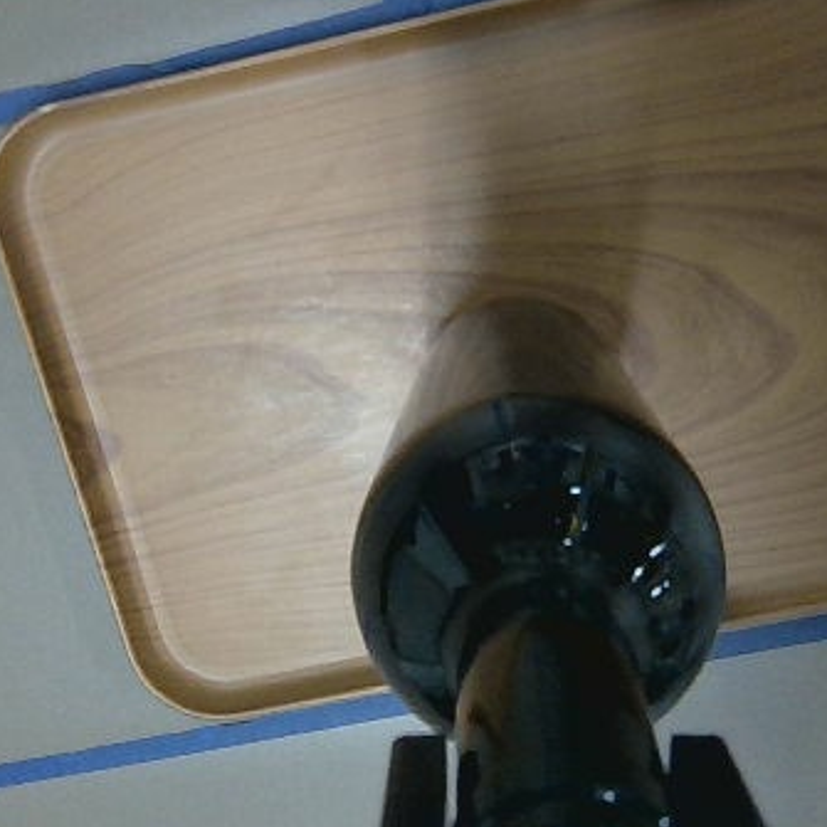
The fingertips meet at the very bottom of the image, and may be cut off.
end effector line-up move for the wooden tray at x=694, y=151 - right by 61 mm, then up by 114 mm
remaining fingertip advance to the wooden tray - 222 mm
